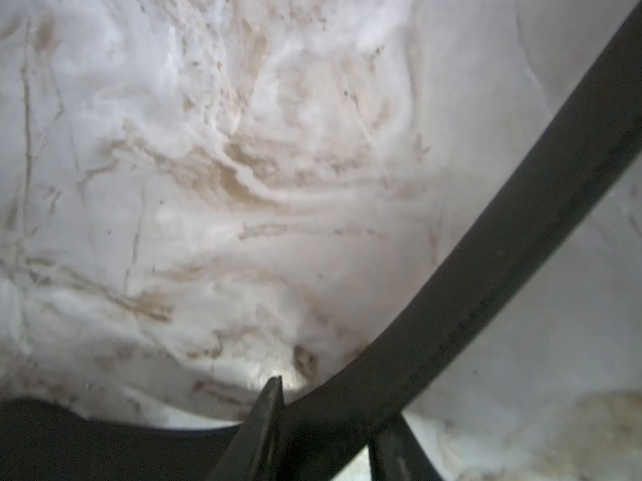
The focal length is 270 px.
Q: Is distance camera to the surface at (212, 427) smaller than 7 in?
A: yep
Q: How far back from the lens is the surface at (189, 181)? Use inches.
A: 4
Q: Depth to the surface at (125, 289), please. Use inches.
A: 5
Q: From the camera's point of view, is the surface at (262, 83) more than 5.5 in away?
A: nope
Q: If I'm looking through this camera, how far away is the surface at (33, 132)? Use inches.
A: 5
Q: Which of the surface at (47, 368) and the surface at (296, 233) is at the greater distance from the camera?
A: surface at (47, 368)
